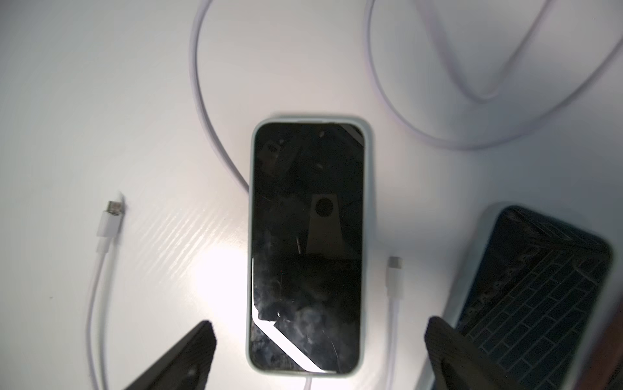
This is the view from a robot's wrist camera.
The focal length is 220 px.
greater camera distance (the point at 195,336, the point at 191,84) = point at 191,84
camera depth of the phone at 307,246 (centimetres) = 14.2
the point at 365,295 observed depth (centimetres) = 14.4
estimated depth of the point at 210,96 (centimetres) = 15.0
